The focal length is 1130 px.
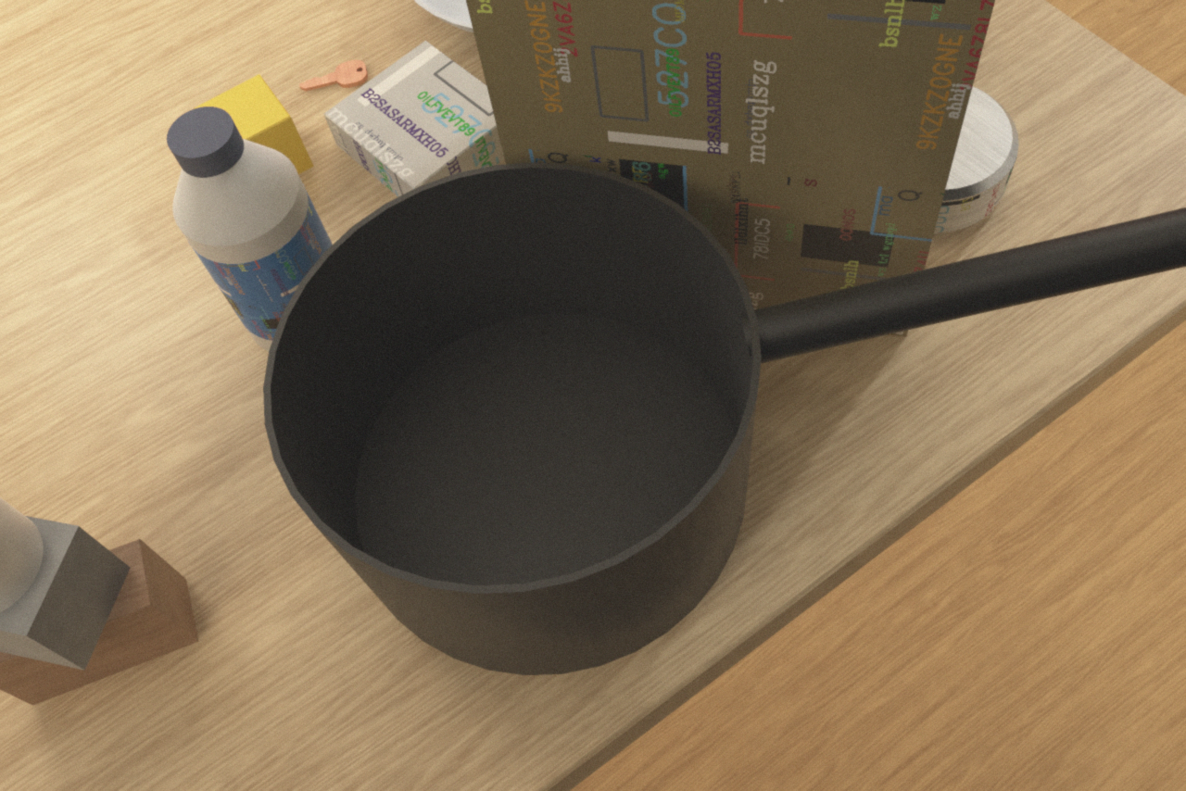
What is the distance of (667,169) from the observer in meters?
0.50

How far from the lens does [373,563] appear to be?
41.3 cm

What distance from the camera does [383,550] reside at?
0.54 metres

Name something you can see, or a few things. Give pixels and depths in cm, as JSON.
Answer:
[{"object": "bottle", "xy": [244, 217], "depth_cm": 51.4}, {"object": "key", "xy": [341, 76], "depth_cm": 69.8}]

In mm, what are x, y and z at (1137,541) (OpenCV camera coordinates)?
(617, 165, 1283)

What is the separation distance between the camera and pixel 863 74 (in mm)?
427

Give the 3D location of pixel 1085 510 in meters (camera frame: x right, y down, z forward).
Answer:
(0.569, 0.133, 1.307)

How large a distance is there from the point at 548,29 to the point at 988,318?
0.897ft

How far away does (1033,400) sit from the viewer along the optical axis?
547mm

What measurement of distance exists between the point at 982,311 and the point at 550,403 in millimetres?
218

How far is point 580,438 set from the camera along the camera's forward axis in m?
0.56

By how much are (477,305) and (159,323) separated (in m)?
0.18

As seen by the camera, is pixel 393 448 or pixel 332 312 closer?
pixel 332 312

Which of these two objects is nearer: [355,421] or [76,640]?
[76,640]

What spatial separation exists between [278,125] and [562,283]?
19.5 centimetres

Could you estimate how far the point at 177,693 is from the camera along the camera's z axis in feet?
1.69

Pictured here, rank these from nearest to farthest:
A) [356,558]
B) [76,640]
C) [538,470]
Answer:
[356,558] < [76,640] < [538,470]

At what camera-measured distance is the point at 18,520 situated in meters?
0.43
